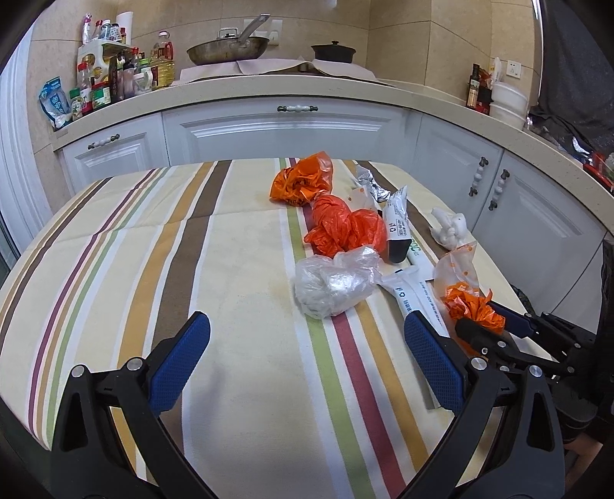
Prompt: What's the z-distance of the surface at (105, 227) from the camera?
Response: Approx. 0.257 m.

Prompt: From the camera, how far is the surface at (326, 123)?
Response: Approx. 0.662 m.

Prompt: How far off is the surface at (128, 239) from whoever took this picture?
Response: Approx. 0.237 m.

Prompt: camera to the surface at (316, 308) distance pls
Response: Approx. 0.169 m.

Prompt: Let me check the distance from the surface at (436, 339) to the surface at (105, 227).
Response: Approx. 0.401 m.

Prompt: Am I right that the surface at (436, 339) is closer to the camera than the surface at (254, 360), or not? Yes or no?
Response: Yes.

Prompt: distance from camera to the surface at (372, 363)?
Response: Approx. 0.150 m.

